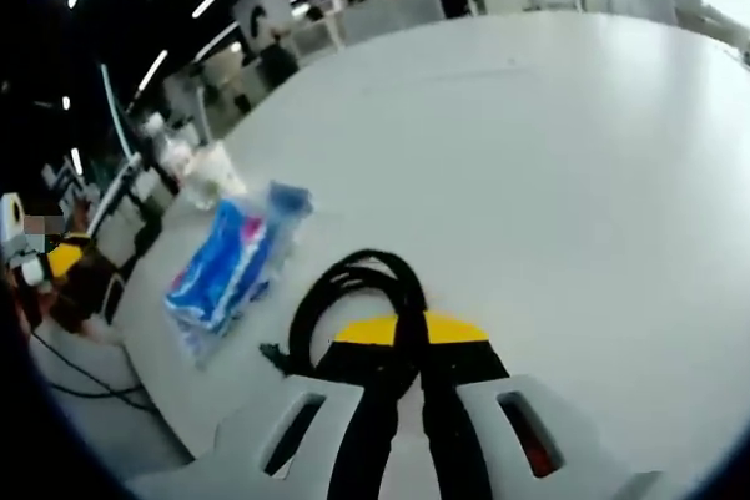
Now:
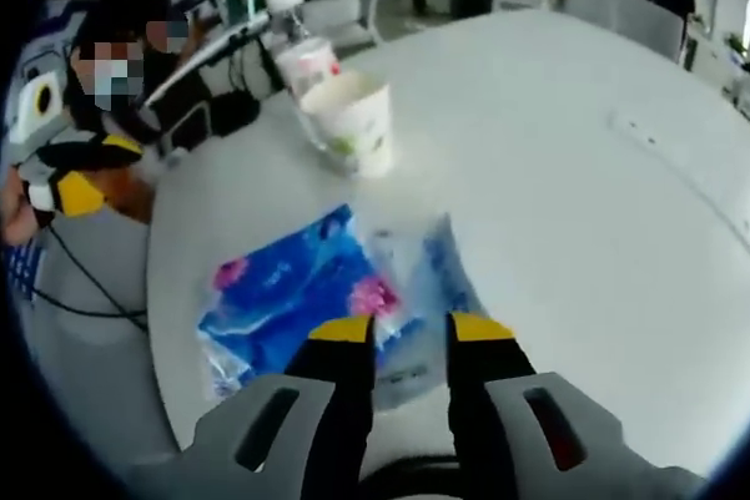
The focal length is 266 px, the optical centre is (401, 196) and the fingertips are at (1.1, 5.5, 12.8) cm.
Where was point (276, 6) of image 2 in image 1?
[152, 129]
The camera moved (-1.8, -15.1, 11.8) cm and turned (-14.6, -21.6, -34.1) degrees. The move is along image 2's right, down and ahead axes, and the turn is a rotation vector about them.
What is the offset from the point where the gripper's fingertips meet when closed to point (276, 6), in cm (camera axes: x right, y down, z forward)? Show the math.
Match in image 1: (152, 129)
Lens distortion: too large to triangulate
Depth ≈ 16.0 cm
Right of the camera ≈ -10.3 cm
Down from the camera ≈ -15.8 cm
From the fingertips = (right, down, depth) - fingertips = (-10.3, -15.8, 16.0) - (1.1, 5.5, 12.8) = (-11.4, -21.3, 3.2) cm
Between the fingers? no
